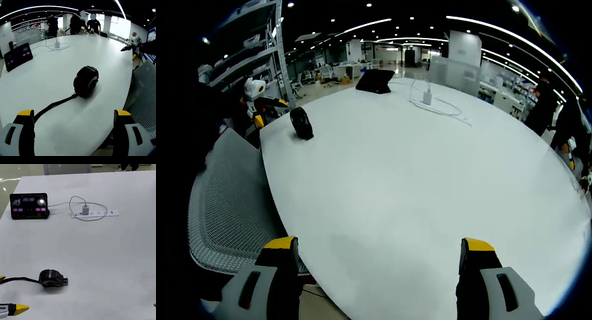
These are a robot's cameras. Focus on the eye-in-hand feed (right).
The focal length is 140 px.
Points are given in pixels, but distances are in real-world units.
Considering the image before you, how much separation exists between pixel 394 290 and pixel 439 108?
0.572 m

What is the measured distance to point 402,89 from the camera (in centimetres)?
68.1

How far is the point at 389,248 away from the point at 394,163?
0.165 metres

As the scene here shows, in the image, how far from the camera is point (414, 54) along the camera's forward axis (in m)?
4.276

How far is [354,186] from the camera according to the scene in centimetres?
24.5

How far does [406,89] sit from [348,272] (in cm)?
79.8

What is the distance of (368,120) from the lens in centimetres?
41.2

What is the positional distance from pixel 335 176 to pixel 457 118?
0.450 m

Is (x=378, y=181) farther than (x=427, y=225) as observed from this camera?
Yes

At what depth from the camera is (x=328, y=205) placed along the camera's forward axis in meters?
0.218

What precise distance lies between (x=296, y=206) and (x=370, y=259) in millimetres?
156

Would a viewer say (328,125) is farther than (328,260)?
Yes

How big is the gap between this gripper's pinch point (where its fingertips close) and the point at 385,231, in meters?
0.068

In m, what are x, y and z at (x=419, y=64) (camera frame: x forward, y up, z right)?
(4.565, 4.440, 1.681)

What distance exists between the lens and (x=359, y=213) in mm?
209

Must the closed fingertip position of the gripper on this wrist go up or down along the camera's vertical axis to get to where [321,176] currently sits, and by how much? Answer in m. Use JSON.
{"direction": "up", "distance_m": 0.048}

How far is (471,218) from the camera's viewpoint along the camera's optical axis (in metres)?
0.189

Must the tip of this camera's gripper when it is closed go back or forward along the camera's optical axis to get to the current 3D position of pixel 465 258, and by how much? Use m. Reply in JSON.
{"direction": "back", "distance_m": 0.052}

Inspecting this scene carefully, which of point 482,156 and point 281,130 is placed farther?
point 281,130

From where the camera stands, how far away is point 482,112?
514 mm

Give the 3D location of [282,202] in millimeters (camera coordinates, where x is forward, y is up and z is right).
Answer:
(222, -62, -185)

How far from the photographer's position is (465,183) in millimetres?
239

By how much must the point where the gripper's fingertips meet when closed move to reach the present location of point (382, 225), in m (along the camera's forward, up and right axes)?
(0.069, -0.020, 0.002)

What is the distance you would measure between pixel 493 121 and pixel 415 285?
2.202ft

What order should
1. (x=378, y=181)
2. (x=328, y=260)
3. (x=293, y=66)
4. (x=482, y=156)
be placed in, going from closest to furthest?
(x=328, y=260) < (x=378, y=181) < (x=482, y=156) < (x=293, y=66)

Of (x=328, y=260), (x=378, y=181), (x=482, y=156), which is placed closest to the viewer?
(x=328, y=260)

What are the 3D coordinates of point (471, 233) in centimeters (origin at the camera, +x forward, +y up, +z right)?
(17.1, -10.1, 14.5)
